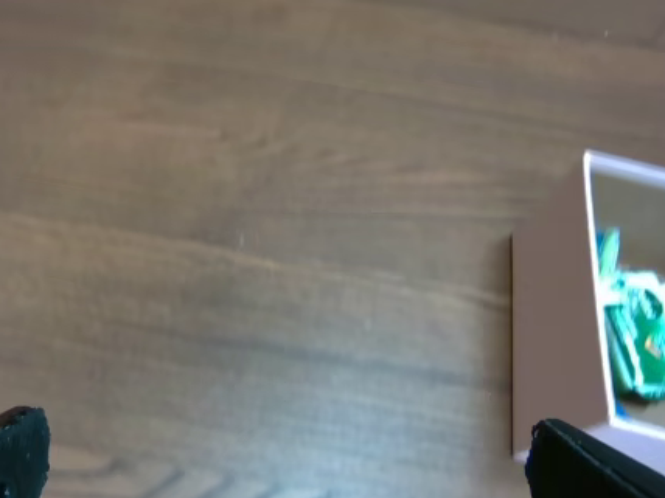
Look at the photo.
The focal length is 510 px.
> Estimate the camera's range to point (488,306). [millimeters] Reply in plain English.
The estimated depth of point (488,306) from the camera is 401 millimeters.
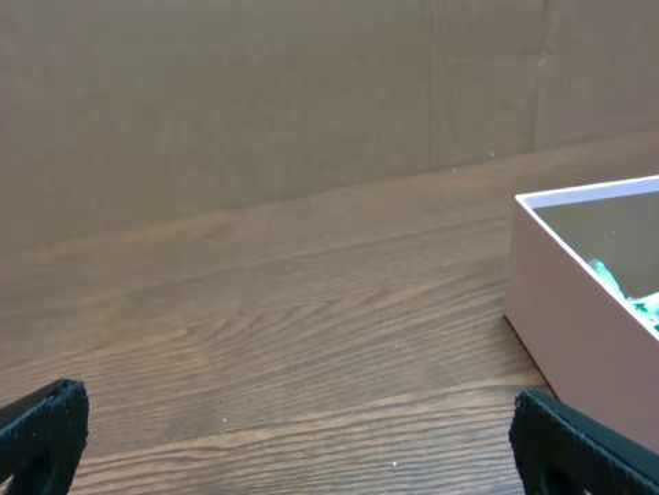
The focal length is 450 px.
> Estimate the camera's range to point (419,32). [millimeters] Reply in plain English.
The estimated depth of point (419,32) from the camera is 541 millimeters.
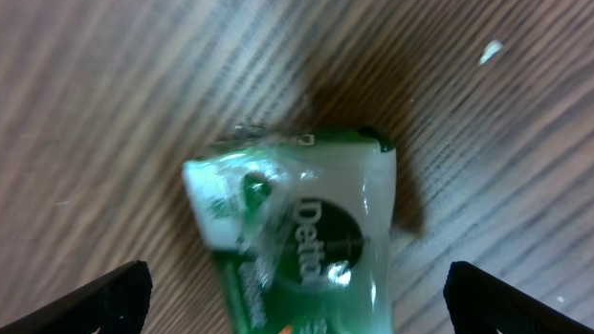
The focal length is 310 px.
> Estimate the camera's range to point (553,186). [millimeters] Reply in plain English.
The estimated depth of point (553,186) from the camera is 105 millimeters.
